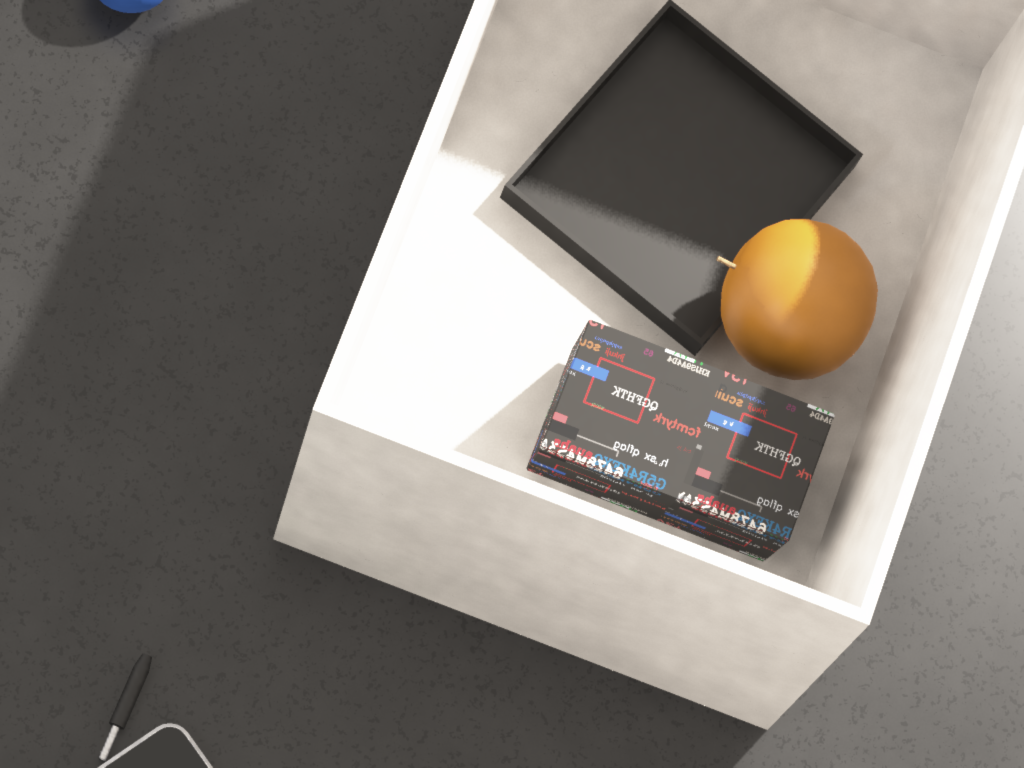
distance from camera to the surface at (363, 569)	1.85 meters
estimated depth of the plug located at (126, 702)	1.81 meters
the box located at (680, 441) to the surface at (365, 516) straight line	0.16 meters
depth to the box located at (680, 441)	1.82 meters
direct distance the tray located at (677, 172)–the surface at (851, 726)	0.30 meters
